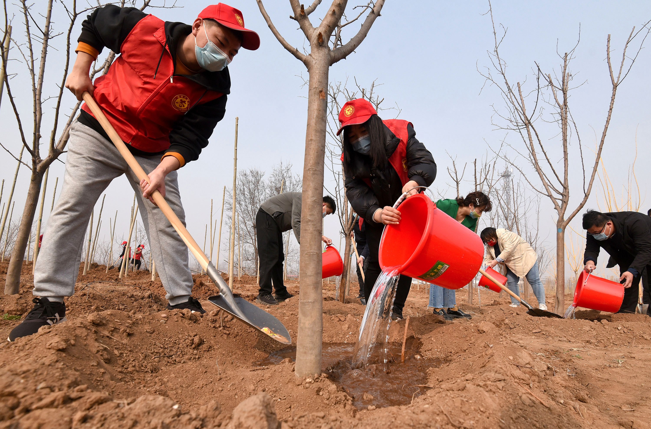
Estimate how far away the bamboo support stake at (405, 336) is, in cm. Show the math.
Edges: (407, 315), (401, 362)
True size ≈ 28.6 cm
Size in the image = √((407 − 401)² + (362 − 315)²) = 47 px
Focal length ≈ 350 px
Depth = focal length × true size / size in the image = 350 × 28.6 / 47 = 213.0 cm
